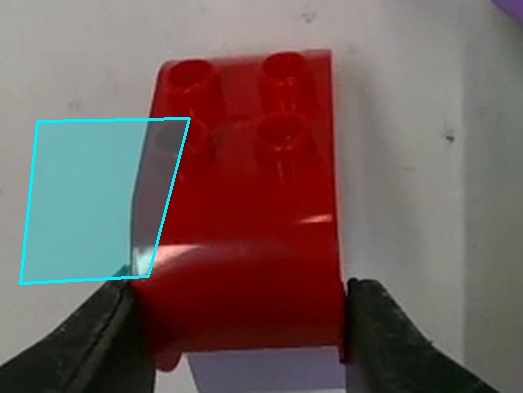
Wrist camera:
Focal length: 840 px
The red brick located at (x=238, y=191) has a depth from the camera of 132 millimetres.
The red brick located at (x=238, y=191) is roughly 32 millimetres across.
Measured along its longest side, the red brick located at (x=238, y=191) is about 63 millimetres.
